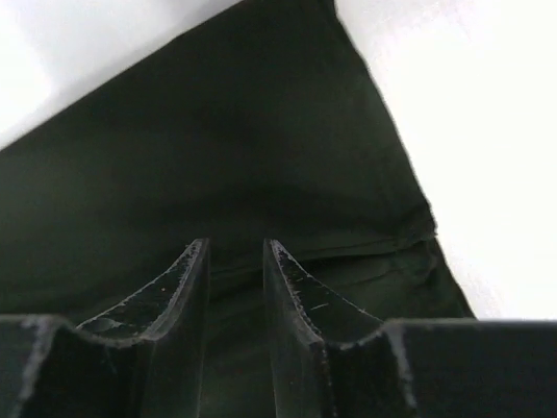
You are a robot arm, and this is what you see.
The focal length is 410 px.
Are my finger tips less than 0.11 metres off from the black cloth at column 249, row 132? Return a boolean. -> true
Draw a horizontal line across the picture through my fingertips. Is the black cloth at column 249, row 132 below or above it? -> above
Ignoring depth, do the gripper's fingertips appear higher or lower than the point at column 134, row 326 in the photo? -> higher
